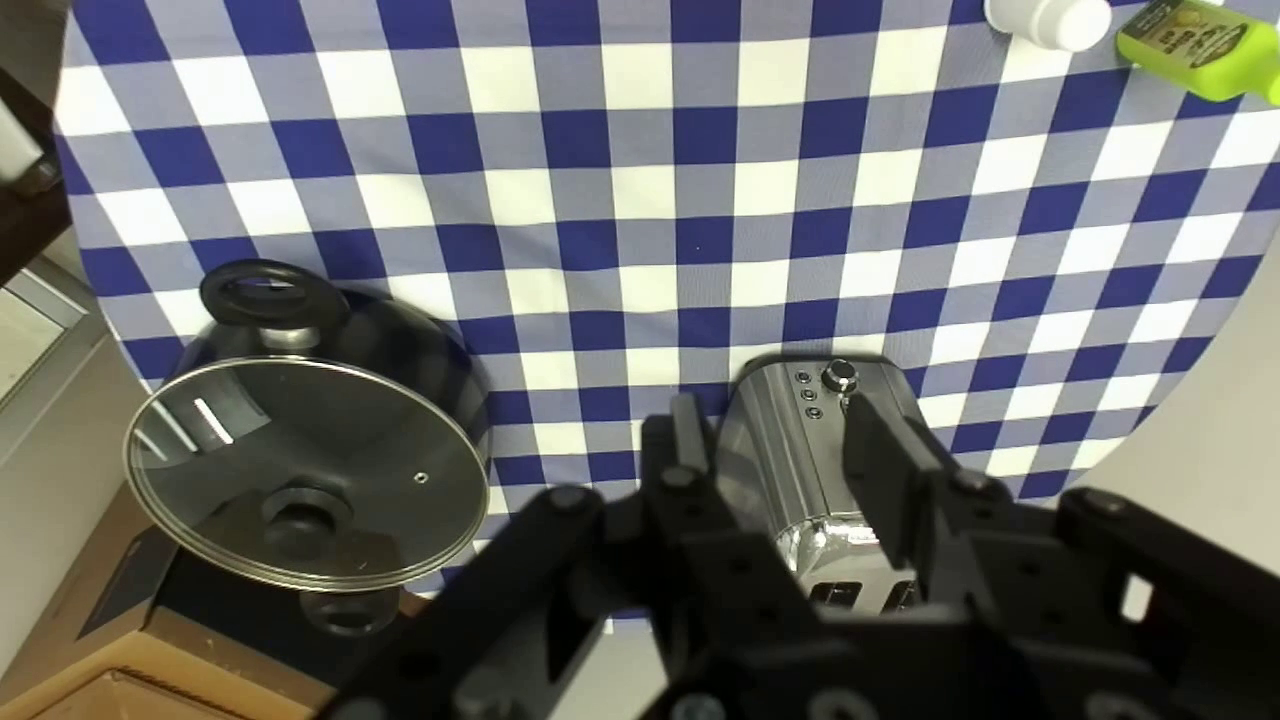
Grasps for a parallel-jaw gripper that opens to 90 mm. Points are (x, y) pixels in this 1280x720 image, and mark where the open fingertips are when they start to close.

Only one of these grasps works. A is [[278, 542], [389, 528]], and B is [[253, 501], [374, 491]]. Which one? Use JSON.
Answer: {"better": "B", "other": "slips"}

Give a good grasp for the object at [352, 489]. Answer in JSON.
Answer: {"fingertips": [[257, 505], [376, 506]]}

